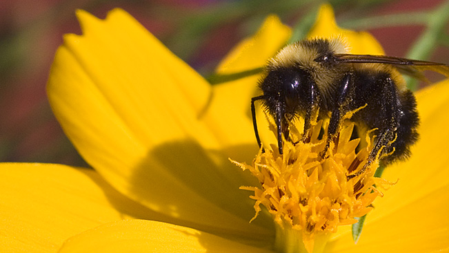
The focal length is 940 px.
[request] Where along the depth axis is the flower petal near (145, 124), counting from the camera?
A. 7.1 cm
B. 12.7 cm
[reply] A
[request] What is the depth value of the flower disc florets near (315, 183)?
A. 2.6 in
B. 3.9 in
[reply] A
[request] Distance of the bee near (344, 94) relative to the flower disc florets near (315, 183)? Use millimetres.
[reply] 7 mm
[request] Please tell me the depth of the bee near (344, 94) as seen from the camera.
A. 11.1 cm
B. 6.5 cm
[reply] B
